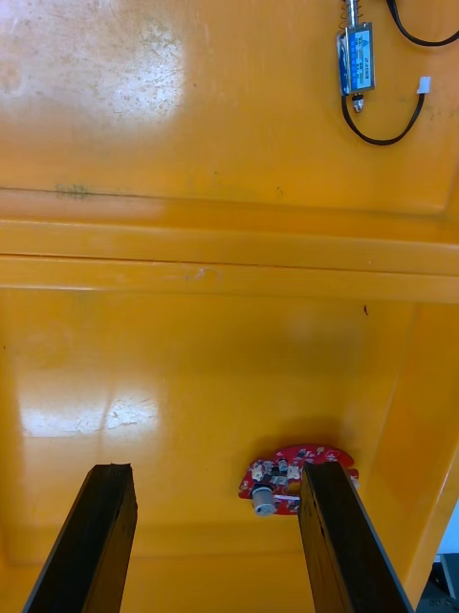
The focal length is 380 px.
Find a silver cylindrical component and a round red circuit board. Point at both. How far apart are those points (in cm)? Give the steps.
Silver cylindrical component: pixel (263, 501), depth ≈ 28.5 cm
Round red circuit board: pixel (284, 471), depth ≈ 28.5 cm
Gap in the image plane ≈ 2.8 cm
Depth gap = 28.5 − 28.5 = 0.0 cm
Straight-line distance = √(gap in the image plane² + depth gap²) = √(2.8² + 0.0²) = 2.8 cm
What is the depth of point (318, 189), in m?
0.224
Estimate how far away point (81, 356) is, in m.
0.249
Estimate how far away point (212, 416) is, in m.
0.276
